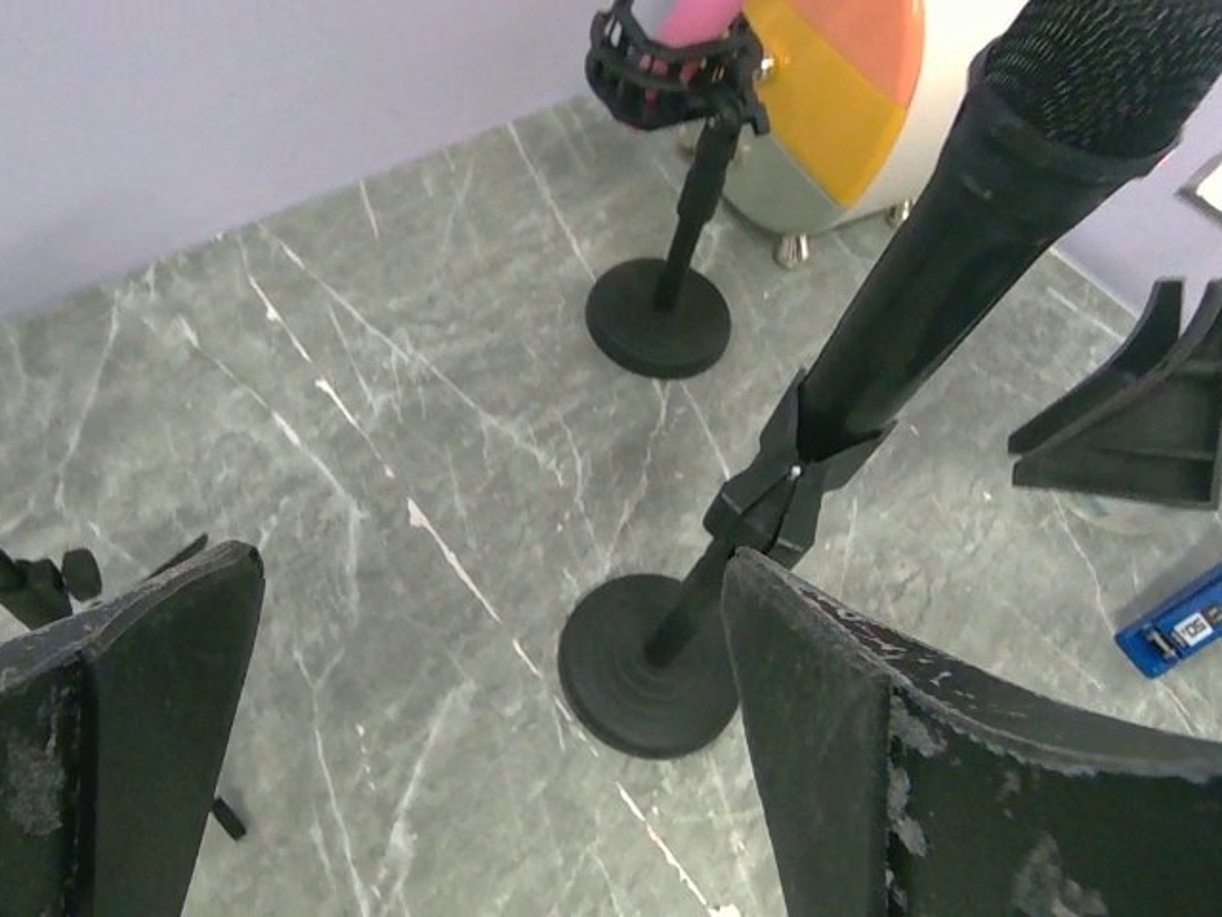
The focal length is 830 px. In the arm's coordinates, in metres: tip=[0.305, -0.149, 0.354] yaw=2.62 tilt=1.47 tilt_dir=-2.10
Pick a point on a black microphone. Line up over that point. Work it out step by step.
Black microphone: pixel (1014, 211)
Where the gripper would land: (449, 849)
Error right in the image ≈ 0.131 m
Error up in the image ≈ 0.103 m
Image right, in the arm's axes = (cos(yaw), sin(yaw)) = (cos(2.62), sin(2.62)) = (-0.867, 0.498)
Image up, in the arm's axes = (-sin(yaw), cos(yaw)) = (-0.498, -0.867)
Move = error right * image right + error up * image up = 0.131 * (-0.867, 0.498) + 0.103 * (-0.498, -0.867) = (-0.165, -0.024) m
Goal = tip + move = (0.305, -0.149) + (-0.165, -0.024) = (0.140, -0.173) m
Distance to move = sqrt((-0.165)^2 + (-0.024)^2) = 0.167 m
Already lined up (within 0.02 m)? 0.167 >= 0.02, so no
